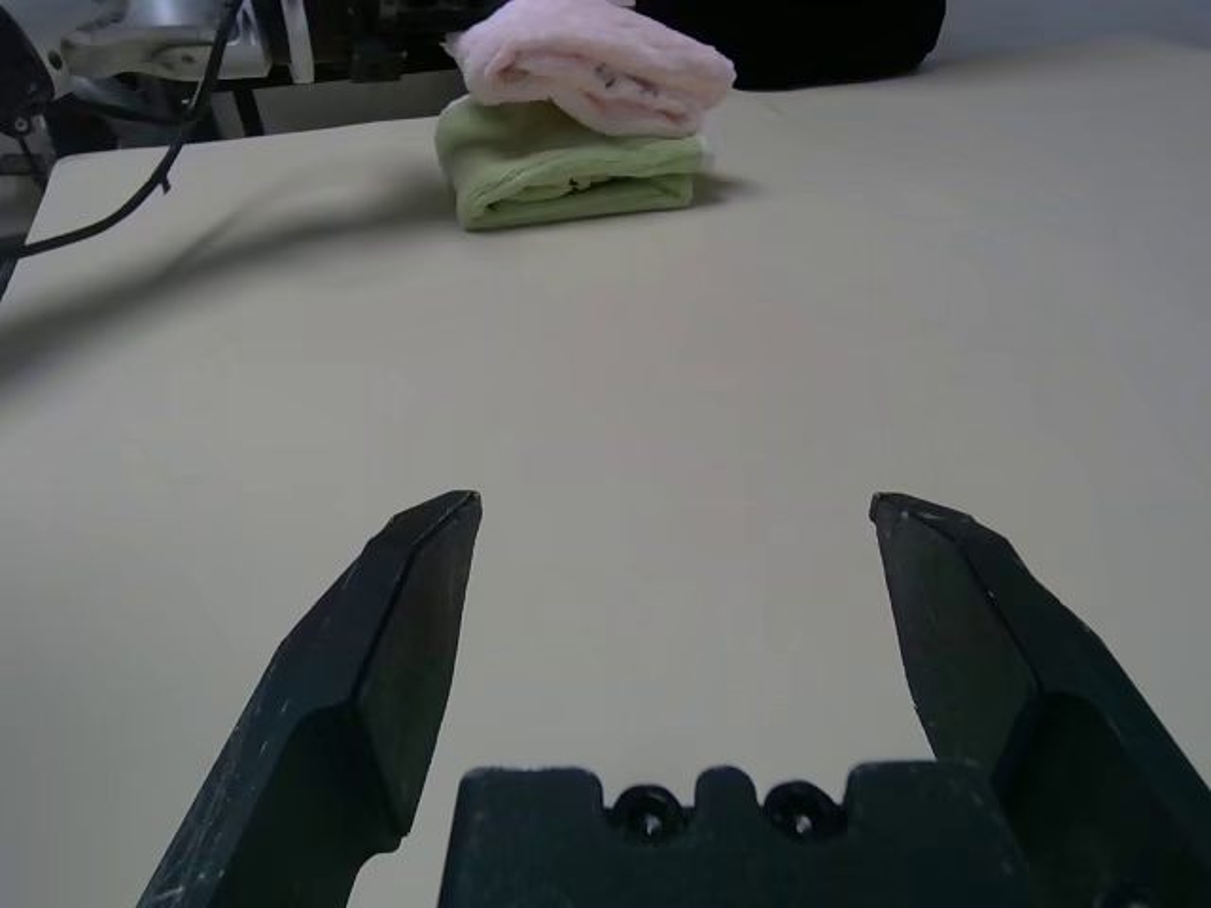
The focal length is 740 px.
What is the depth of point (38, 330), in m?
0.37
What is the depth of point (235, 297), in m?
0.40
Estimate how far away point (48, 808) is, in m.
0.19
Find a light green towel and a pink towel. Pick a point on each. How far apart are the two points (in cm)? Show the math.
Light green towel: pixel (519, 161), depth ~ 48.2 cm
Pink towel: pixel (619, 70), depth ~ 46.7 cm
Gap across the image ~ 8.4 cm
Depth gap = 48.2 - 46.7 = 1.5 cm
Distance = sqrt(gap across the image**2 + depth gap**2) = sqrt(8.4**2 + 1.5**2) = 8.5 cm
